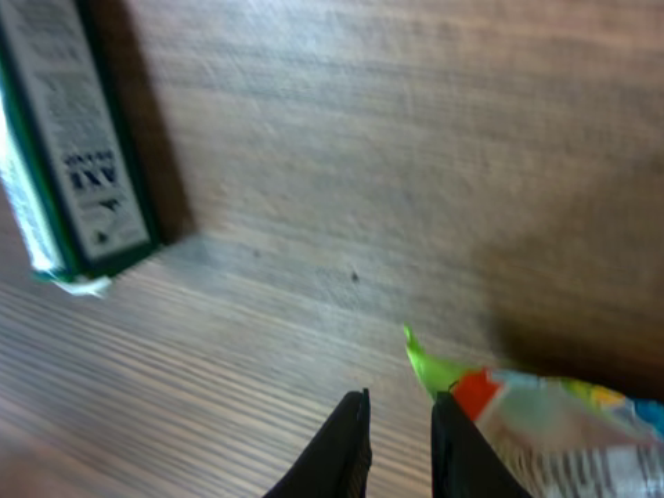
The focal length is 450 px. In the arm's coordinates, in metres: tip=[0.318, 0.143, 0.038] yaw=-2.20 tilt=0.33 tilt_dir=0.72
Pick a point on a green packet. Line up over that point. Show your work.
Green packet: at (54, 133)
Where the gripper would land: (451, 307)
Offset right in the image: about -0.123 m
Offset up in the image: about 0.050 m
Image right, in the arm's axes = (cos(yaw), sin(yaw)) = (cos(-2.20), sin(-2.20)) = (-0.589, -0.808)
Image up, in the arm's axes = (-sin(yaw), cos(yaw)) = (0.808, -0.589)
Move = offset right * image right + offset up * image up = -0.123 * (-0.589, -0.808) + 0.050 * (0.808, -0.589) = (0.113, 0.070) m
Goal = tip + move = (0.318, 0.143) + (0.113, 0.070) = (0.431, 0.213) m
Distance to move = sqrt(0.113^2 + 0.070^2) = 0.133 m
Already lined up (within 0.02 m)? 0.133 >= 0.02, so no
